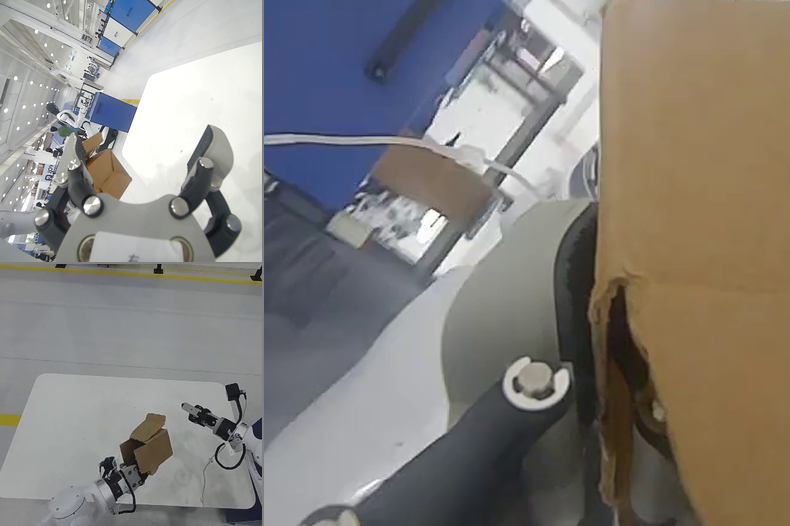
The point at x=758, y=127 has a depth from the camera of 98 millimeters.
Of the point at x=536, y=412 and the point at x=445, y=200, the camera is farther from the point at x=445, y=200.
From the lens, the point at x=739, y=262 is about 82 millimeters away.
The depth at the point at x=770, y=244 is 84 millimeters.
